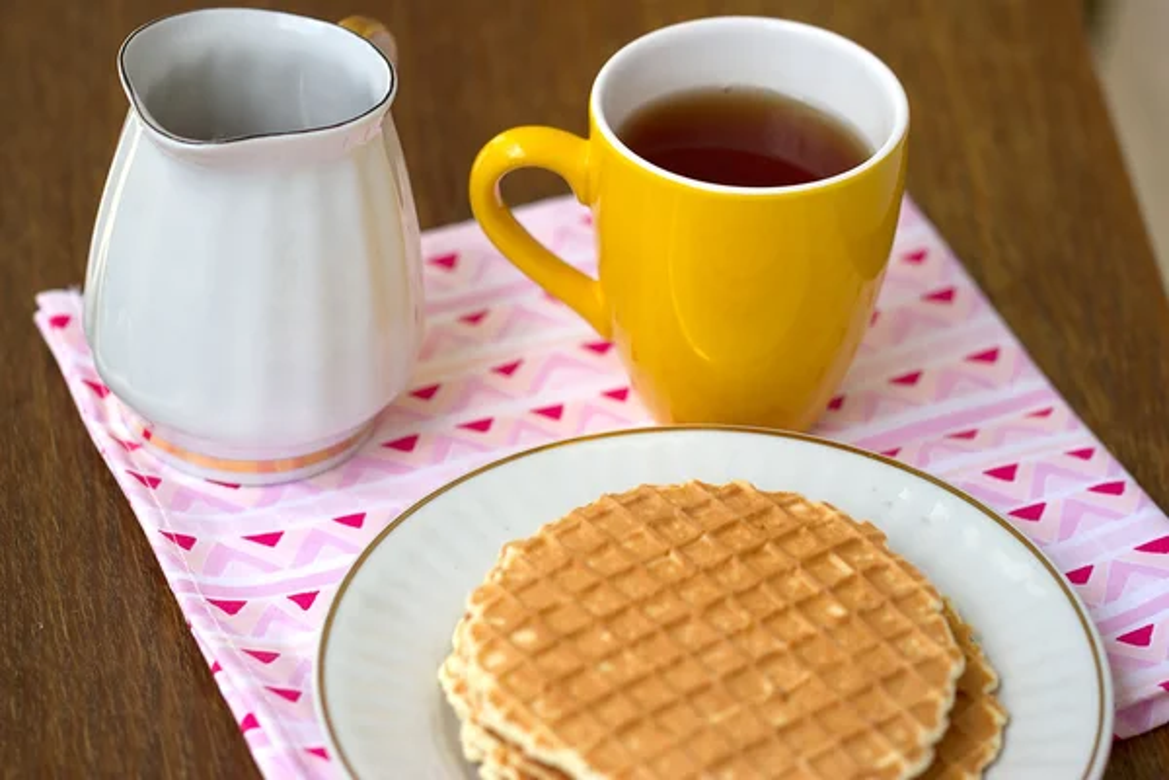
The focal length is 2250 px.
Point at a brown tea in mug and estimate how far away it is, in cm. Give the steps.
Pixel: (743, 137)
Edges: (620, 127), (871, 151)
Size in pixels = sqrt((871 - 620)^2 + (151 - 127)^2) = 252 px
Physical size: about 6.9 cm
Depth = focal length * physical size / size in pixels = 2250 * 6.9 / 252 = 61.6 cm
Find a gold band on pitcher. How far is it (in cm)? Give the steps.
Pixel: (252, 465)
Edges: (143, 437), (353, 445)
Size in pixels = sqrt((353 - 143)^2 + (445 - 437)^2) = 210 px
Physical size: about 5.6 cm
Depth = focal length * physical size / size in pixels = 2250 * 5.6 / 210 = 60.0 cm
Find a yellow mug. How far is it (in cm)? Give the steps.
Pixel: (719, 244)
Edges: (712, 18), (727, 420)
Size in pixels = sqrt((727 - 712)^2 + (420 - 18)^2) = 402 px
Physical size: about 10.6 cm
Depth = focal length * physical size / size in pixels = 2250 * 10.6 / 402 = 59.3 cm
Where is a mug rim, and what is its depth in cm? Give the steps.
Pixel: (776, 24)
Edges: (589, 102), (908, 106)
Size in pixels = sqrt((908 - 589)^2 + (106 - 102)^2) = 319 px
Physical size: about 8.4 cm
Depth = focal length * physical size / size in pixels = 2250 * 8.4 / 319 = 59.2 cm
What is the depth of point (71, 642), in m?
0.56
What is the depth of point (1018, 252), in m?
0.69
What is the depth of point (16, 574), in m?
0.57
